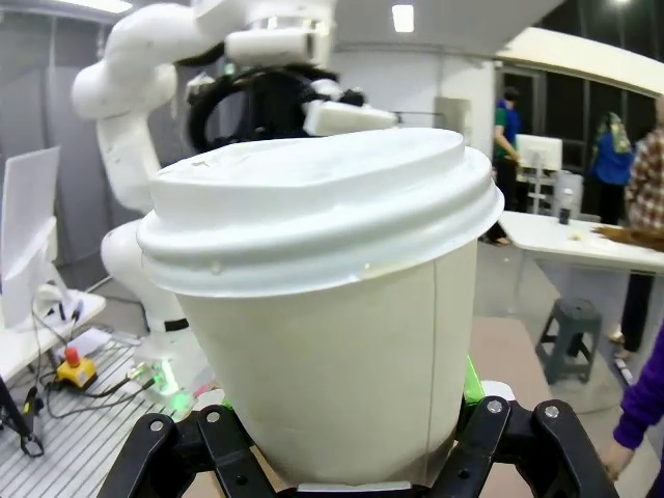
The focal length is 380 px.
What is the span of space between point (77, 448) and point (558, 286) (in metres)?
3.677

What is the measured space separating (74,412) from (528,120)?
6.535 meters

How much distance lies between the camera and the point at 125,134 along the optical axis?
640 mm

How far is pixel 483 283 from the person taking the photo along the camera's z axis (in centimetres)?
315.6

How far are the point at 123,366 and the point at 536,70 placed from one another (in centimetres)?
663.8

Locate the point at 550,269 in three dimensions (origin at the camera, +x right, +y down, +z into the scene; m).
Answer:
(2.289, 0.120, 3.506)

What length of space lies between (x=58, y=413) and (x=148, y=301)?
0.376 meters

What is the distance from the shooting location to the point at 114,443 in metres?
0.609

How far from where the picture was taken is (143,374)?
2.466ft

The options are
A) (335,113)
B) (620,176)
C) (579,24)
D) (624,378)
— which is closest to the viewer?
(335,113)

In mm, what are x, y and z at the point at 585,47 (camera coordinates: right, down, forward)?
(4207, -3490, 4524)

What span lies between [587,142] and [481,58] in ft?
7.480

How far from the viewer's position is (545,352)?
2136 millimetres

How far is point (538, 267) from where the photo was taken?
358.2 centimetres

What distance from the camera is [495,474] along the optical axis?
16.66 inches

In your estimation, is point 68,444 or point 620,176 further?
point 620,176

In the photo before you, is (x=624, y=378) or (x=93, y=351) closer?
(x=93, y=351)

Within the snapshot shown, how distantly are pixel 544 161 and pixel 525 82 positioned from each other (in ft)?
5.967

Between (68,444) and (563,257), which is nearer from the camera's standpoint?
(68,444)

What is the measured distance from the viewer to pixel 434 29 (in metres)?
4.286

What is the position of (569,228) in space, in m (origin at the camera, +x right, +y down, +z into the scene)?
(1.161, -0.142, 1.595)

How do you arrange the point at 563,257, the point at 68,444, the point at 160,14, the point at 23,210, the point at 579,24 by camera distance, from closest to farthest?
the point at 160,14 → the point at 68,444 → the point at 23,210 → the point at 563,257 → the point at 579,24

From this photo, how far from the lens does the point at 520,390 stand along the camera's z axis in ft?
1.919
